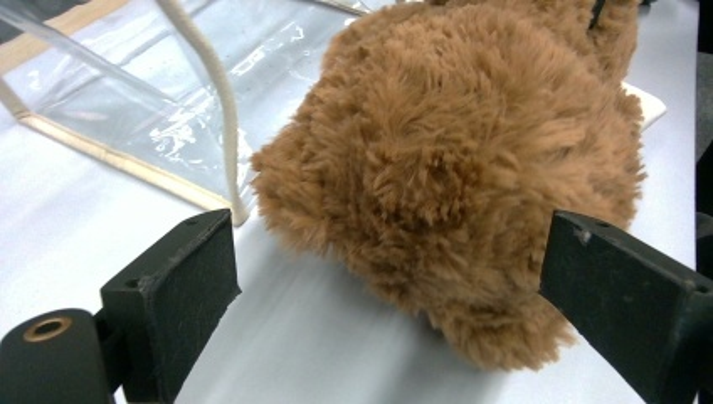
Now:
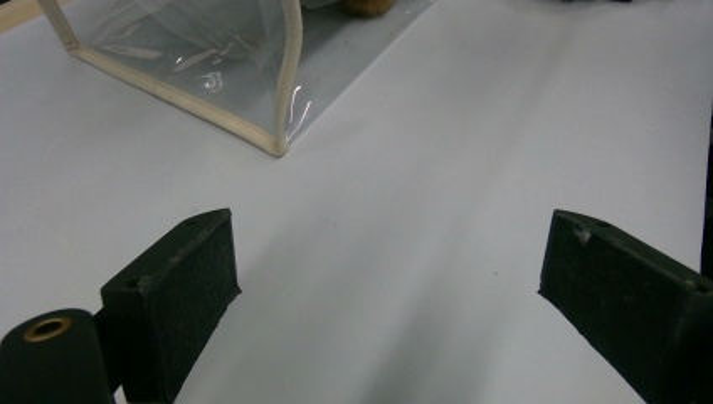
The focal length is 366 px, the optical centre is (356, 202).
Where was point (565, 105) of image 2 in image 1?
hidden
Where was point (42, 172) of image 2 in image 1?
out of view
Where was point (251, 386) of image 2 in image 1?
out of view
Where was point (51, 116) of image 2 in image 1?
out of view
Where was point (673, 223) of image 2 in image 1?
hidden
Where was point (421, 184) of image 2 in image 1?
hidden
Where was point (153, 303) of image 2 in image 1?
on the gripper
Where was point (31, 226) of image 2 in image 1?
out of view
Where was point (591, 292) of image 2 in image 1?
on the gripper
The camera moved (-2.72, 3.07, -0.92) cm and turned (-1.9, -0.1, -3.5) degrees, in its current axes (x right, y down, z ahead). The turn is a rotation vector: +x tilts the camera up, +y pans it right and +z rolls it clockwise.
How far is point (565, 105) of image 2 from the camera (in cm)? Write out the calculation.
Match in image 1: hidden, so can't triangulate
Depth: about 26.7 cm
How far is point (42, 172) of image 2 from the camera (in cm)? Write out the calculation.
Match in image 1: out of view, so can't triangulate
Depth: about 22.0 cm
